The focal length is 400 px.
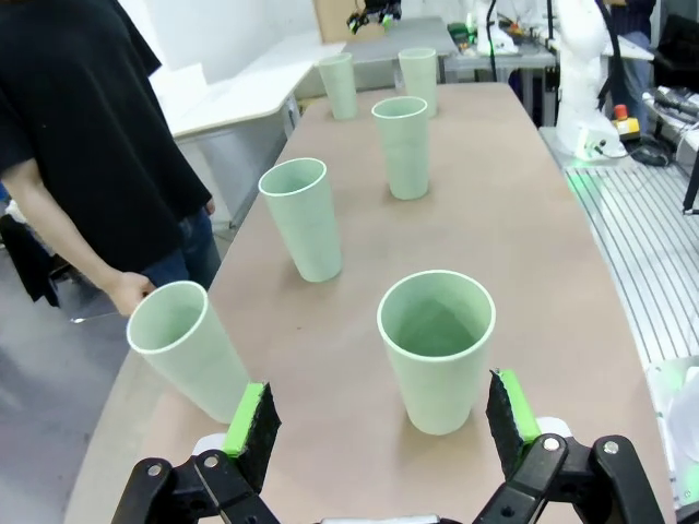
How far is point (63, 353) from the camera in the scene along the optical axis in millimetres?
1915

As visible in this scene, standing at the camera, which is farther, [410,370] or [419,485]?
[419,485]

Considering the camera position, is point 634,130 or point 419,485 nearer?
point 419,485

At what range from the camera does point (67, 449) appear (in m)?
1.43

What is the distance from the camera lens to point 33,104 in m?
0.47

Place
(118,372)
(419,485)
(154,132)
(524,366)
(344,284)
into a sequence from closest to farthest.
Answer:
(419,485)
(524,366)
(344,284)
(154,132)
(118,372)

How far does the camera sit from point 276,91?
1.37 metres

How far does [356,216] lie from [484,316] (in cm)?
40.7

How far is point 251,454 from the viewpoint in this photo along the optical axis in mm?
104

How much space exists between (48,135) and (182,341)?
0.52 m

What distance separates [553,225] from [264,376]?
0.48 metres

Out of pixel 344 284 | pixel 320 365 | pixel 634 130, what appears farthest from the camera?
pixel 634 130

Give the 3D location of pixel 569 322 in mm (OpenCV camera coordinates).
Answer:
(267, 64, 435)

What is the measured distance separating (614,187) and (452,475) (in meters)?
0.84

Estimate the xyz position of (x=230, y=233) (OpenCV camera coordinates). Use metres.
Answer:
(-0.757, -0.232, 2.386)

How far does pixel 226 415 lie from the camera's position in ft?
1.34

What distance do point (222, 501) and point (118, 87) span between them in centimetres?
79.9

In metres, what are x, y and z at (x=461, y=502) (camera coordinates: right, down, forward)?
(0.102, 0.217, 0.317)

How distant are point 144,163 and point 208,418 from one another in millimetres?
543

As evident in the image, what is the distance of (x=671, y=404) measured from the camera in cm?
42.1

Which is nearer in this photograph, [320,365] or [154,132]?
[320,365]

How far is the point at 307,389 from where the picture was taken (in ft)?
1.46

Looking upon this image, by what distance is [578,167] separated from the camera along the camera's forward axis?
2.942 ft
